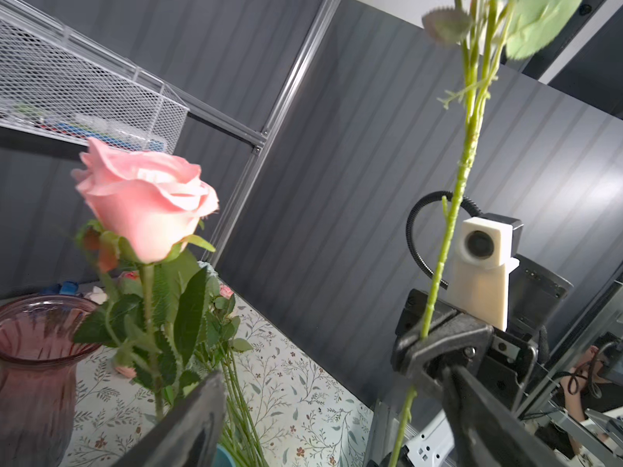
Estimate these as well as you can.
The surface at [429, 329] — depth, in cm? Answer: The distance from the camera to the surface at [429, 329] is 17.7 centimeters.
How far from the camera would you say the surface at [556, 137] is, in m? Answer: From the lens, the surface at [556, 137] is about 0.603 meters away.
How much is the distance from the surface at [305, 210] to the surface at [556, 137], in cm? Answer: The estimated distance from the surface at [556, 137] to the surface at [305, 210] is 70.4 centimeters.
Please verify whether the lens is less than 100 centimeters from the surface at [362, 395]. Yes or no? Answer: Yes
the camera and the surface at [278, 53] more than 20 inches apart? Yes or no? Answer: Yes
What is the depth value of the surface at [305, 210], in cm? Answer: Along the camera's viewing axis, the surface at [305, 210] is 86.7 centimeters out.
